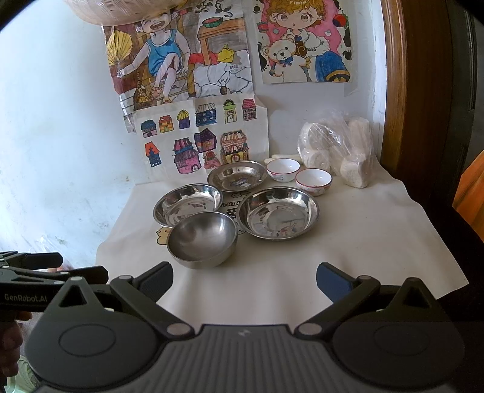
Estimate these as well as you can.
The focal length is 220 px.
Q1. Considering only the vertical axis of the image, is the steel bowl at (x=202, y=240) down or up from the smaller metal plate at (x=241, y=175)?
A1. down

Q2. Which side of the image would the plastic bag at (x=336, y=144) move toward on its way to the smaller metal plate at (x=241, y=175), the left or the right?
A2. left

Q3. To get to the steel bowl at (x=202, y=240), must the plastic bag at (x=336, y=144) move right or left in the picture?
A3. left

